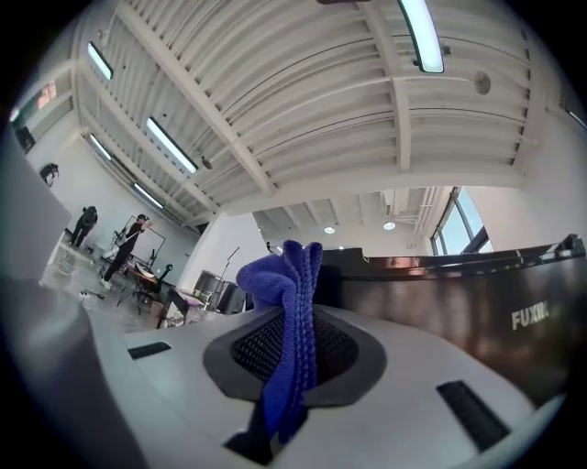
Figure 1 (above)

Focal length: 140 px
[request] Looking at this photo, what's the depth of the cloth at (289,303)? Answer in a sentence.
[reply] I'd say 9 cm.
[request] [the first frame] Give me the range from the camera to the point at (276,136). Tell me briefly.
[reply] Around 153 cm.
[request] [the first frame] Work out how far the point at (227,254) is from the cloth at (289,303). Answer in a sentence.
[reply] The distance is about 352 cm.
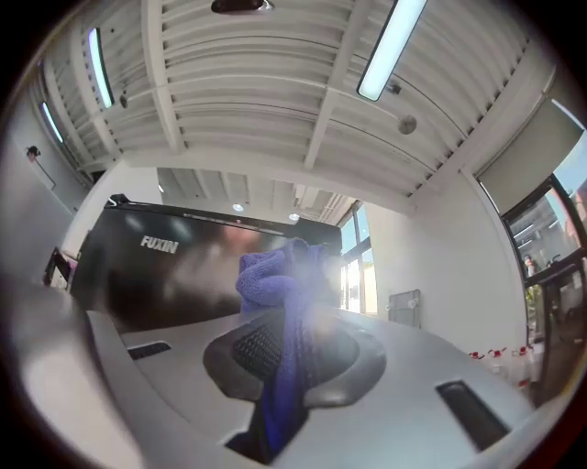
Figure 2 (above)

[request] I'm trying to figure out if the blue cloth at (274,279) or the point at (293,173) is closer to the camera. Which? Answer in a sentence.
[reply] I'd say the blue cloth at (274,279).
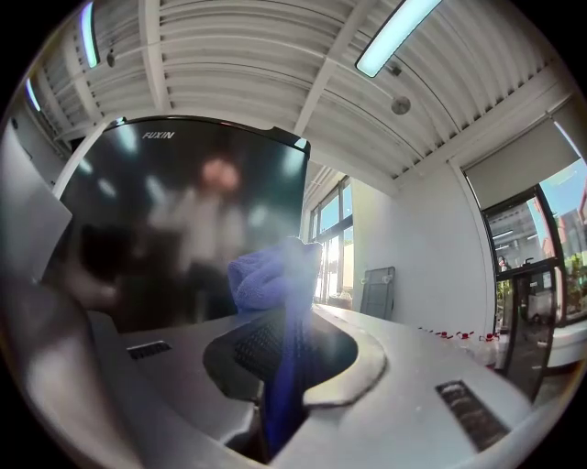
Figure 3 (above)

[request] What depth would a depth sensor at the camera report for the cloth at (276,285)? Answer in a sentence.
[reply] I'd say 10 cm.
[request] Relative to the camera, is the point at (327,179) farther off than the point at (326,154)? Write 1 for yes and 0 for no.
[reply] 1
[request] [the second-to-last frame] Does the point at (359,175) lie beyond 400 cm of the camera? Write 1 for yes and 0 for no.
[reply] 0
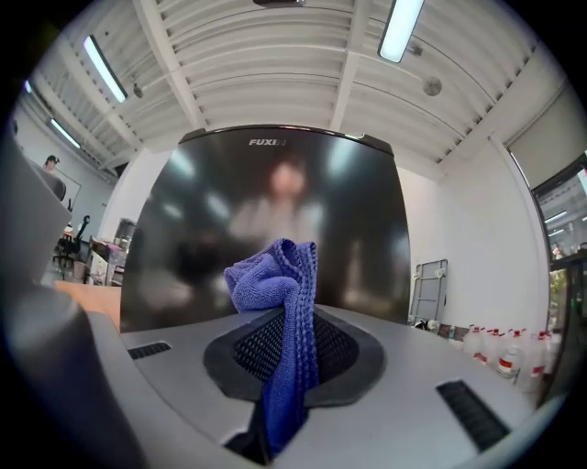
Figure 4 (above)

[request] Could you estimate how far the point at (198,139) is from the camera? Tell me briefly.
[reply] Maybe 19 cm.
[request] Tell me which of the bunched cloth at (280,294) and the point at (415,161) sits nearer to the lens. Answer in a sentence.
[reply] The bunched cloth at (280,294) is the nearer one.
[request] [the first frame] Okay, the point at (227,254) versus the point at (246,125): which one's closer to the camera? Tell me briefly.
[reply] The point at (246,125), it seems.
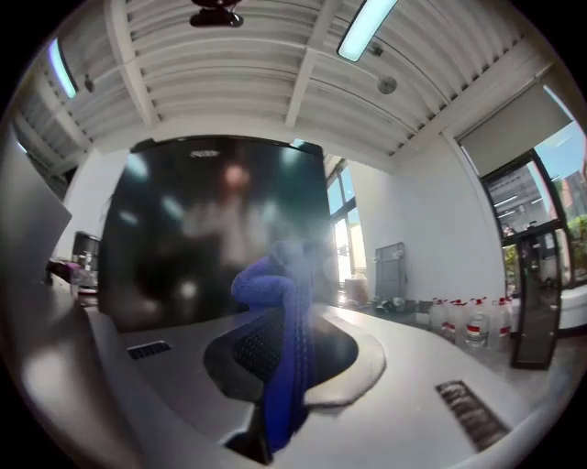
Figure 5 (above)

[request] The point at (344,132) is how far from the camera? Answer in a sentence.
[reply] It's roughly 175 cm from the lens.
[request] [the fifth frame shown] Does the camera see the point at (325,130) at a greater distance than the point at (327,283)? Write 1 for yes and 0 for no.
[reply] 1
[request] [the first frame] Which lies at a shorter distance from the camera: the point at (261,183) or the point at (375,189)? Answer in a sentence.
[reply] The nearer one is the point at (375,189).
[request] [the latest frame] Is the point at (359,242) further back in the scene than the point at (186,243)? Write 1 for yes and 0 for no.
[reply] 1
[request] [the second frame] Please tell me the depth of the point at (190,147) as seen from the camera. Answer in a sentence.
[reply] I'd say 155 cm.
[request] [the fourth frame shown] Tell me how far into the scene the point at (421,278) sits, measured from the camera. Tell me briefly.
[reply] Roughly 187 cm.
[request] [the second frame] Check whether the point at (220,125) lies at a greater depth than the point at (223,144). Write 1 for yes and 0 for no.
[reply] 0
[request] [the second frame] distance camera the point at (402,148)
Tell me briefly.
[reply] Depth: 140 cm.
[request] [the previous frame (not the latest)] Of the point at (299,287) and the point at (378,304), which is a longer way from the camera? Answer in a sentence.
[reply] The point at (378,304) sits farther back.
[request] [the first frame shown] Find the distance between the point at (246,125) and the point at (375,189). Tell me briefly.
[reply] roughly 182 cm
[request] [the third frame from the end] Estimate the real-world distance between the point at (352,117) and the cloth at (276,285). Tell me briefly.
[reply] roughly 209 cm
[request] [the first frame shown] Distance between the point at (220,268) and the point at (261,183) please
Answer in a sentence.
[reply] My estimate is 223 cm.
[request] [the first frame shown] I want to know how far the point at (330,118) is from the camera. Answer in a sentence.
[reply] The depth is 121 cm.
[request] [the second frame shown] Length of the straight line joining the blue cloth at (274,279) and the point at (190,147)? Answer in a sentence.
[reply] I get 253 cm.
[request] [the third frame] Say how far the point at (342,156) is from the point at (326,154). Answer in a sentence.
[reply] The distance is about 29 cm.
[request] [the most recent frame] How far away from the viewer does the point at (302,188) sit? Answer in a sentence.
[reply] It's 21 cm away.
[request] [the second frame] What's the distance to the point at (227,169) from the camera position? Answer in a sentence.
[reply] I'd say 165 cm.
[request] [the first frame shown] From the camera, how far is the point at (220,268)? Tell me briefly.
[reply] About 296 cm from the camera.
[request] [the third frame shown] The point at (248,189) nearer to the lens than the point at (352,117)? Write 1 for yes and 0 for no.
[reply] 1
